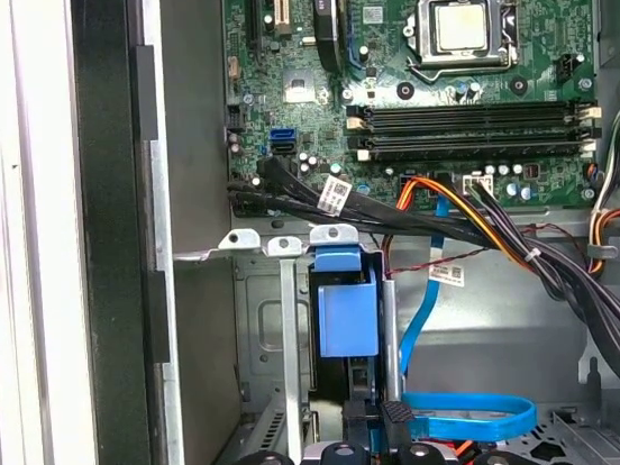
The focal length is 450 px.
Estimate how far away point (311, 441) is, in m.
0.169
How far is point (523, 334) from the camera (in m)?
0.319
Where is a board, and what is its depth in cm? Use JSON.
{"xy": [554, 2], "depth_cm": 29.3}
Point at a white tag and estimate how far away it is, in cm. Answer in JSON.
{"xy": [334, 194], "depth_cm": 23.0}
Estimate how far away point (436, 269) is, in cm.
25.7
